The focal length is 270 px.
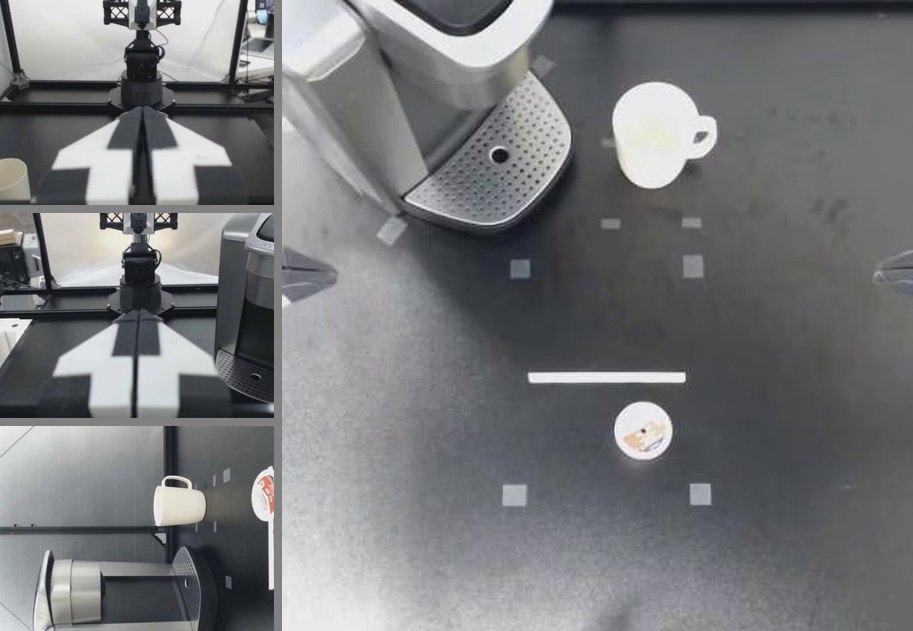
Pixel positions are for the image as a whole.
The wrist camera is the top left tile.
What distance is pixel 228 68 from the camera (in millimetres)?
900

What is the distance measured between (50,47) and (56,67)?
0.210 feet

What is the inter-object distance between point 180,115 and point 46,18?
49.0 cm

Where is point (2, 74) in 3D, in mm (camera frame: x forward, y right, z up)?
(794, -417, 78)

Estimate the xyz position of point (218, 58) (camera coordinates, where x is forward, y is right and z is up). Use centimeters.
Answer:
(88.6, 23.8, 13.8)

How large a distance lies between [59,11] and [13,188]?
561 mm

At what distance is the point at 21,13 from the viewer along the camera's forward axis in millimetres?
801

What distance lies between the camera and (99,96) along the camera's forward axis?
785 millimetres

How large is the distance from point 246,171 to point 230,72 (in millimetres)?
445

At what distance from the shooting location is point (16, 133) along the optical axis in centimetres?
62.7

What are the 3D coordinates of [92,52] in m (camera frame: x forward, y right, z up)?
(0.860, -0.167, 0.154)

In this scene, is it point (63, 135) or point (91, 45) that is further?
point (91, 45)

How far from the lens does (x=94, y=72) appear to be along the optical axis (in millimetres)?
890

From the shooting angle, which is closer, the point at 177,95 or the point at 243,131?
the point at 243,131

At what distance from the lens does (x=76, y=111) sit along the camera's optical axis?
722mm

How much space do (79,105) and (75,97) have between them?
0.215ft

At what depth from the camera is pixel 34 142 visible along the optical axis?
597 millimetres

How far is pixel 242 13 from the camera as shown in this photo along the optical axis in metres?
0.81

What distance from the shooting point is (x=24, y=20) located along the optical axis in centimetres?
80.8

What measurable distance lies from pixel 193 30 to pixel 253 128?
0.36 metres

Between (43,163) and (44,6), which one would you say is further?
(44,6)
